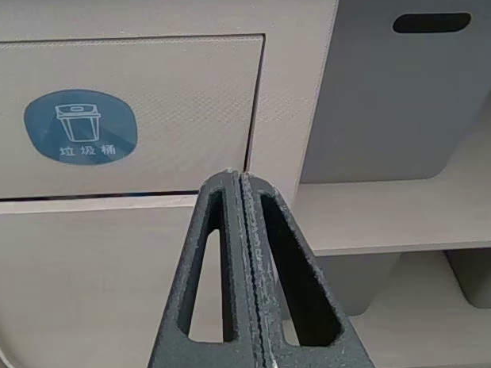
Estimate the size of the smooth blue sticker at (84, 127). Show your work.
True size: about 9.9 cm
Edges: (25, 127), (136, 127)
Size in the image = 136 - 25 = 111 px
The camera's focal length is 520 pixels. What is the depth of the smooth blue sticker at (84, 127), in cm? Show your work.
Depth = focal length * true size / size in the image = 520 * 9.9 / 111 = 46.4 cm
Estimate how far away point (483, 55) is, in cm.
56.4
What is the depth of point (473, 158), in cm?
77.5
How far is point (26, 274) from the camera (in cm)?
63.4
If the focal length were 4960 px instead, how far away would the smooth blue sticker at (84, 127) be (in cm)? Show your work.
Depth = focal length * true size / size in the image = 4960 * 9.9 / 111 = 442.4 cm
